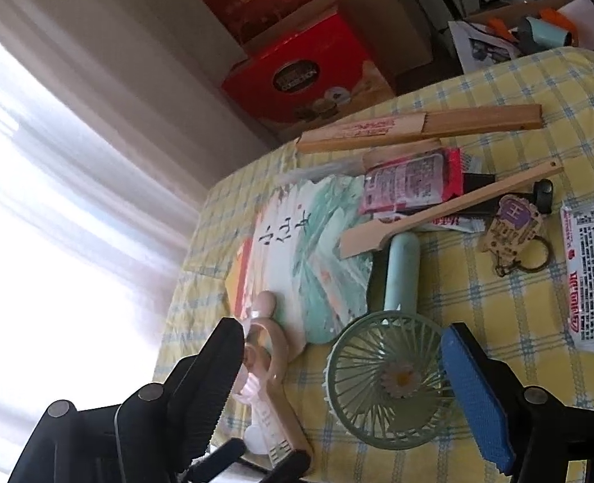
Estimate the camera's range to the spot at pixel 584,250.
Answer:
14.8 cm
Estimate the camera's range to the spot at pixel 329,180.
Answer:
34.0 cm
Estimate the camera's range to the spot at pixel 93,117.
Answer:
47.6 cm
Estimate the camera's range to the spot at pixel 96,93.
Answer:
48.7 cm
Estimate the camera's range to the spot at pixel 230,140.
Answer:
69.3 cm
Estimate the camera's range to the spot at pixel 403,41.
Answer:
64.6 cm
